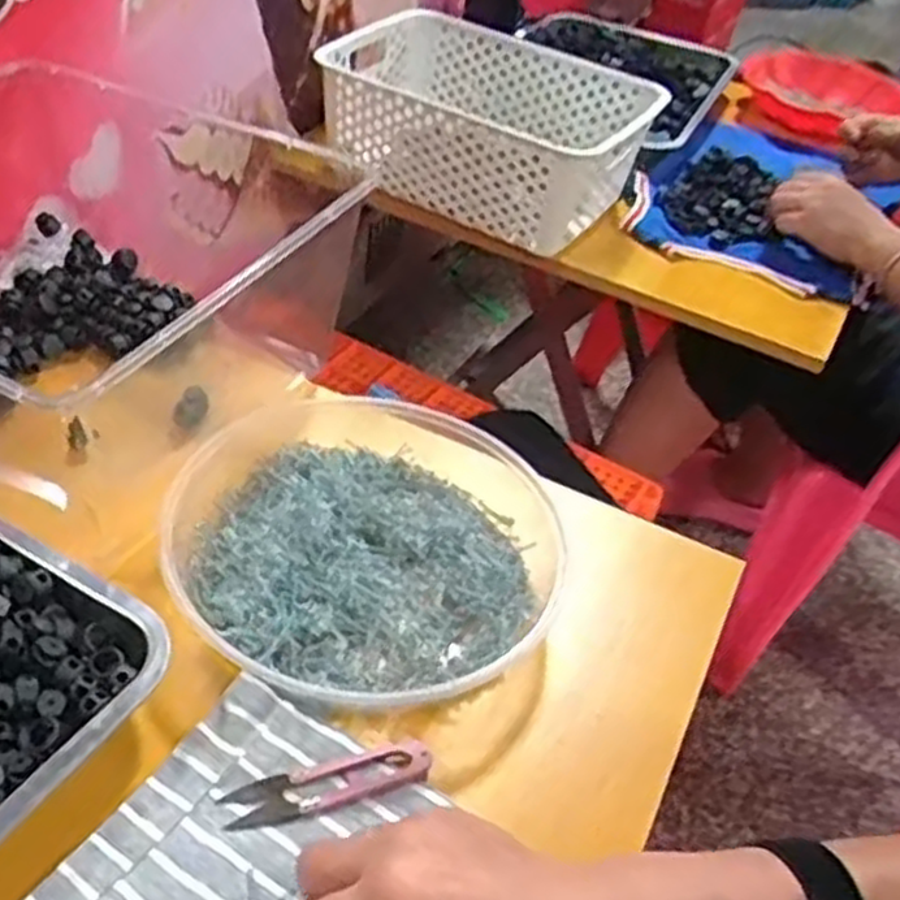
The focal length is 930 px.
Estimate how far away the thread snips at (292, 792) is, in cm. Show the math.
Opposite edges: (218, 805), (429, 752)
Physical span ~ 10.5 cm
Apparent span = sqrt((429 - 218)**2 + (805 - 752)**2) = 218 px
Distance = focal length * physical span / apparent span = 930 * 10.5 / 218 = 44.8 cm
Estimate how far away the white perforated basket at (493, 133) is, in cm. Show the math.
Opposite edges: (315, 61), (634, 165)
Physical span ~ 34.3 cm
Apparent span = sqrt((634 - 315)**2 + (165 - 61)**2) = 336 px
Distance = focal length * physical span / apparent span = 930 * 34.3 / 336 = 94.9 cm
